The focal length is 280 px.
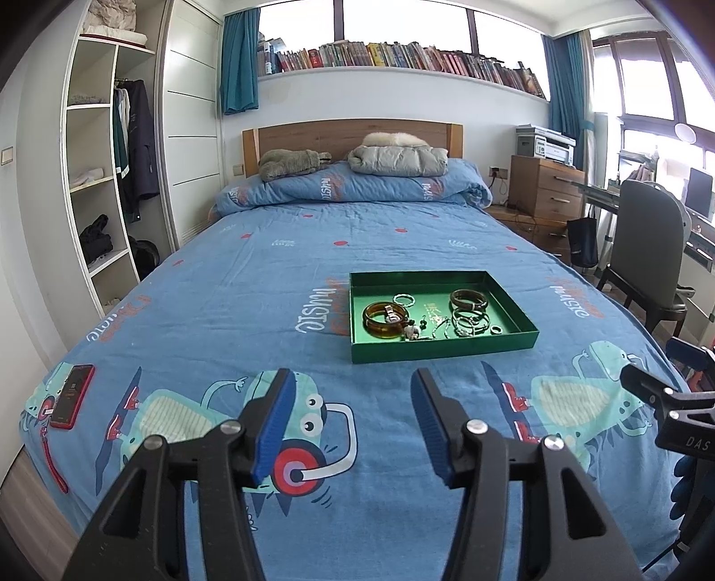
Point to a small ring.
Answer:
[496,330]

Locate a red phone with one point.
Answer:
(72, 396)

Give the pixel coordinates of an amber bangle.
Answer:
(385, 318)

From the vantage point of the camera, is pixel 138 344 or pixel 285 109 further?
pixel 285 109

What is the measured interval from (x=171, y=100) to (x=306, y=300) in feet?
5.093

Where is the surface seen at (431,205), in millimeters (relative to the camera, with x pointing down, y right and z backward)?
(-466, 400, -1410)

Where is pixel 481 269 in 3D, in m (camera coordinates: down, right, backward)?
(-0.056, 0.321, -0.658)

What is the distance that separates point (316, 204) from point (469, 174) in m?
0.909

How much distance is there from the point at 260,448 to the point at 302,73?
7.140ft

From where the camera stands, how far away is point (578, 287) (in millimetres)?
568

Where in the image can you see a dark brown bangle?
(468, 298)

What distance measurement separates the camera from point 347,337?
42.2 cm

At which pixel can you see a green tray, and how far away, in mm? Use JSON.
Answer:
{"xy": [447, 351], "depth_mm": 369}

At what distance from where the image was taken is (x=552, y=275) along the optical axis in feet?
2.048

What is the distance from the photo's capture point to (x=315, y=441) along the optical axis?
0.271m

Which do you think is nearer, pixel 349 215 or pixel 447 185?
pixel 349 215

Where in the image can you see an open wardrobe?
(106,179)

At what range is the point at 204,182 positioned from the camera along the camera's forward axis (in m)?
1.568

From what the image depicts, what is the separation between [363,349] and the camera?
0.361 metres

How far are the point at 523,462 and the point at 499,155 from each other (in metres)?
2.274

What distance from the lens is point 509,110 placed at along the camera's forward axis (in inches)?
61.47

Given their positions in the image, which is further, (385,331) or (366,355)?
(385,331)

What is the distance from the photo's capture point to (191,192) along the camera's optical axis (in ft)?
4.680
